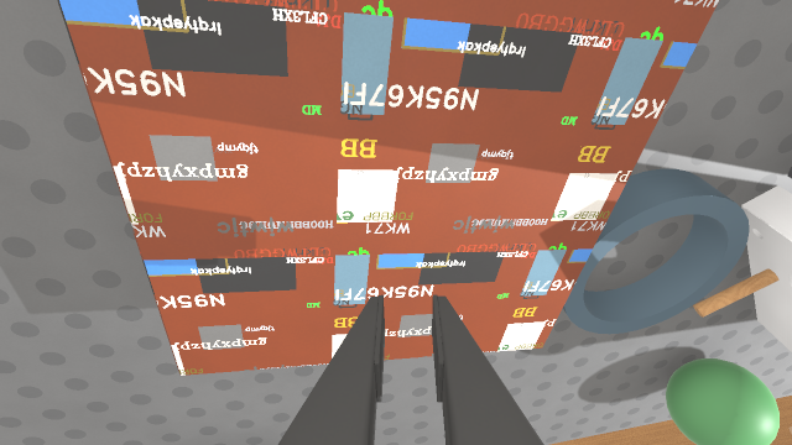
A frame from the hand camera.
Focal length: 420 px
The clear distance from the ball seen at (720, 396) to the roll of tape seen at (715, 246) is 97mm.
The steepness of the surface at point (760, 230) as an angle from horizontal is 89°.
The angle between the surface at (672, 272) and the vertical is 0°.
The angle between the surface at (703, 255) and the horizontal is 90°.
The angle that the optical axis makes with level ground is 51°.
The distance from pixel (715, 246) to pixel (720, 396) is 136mm.
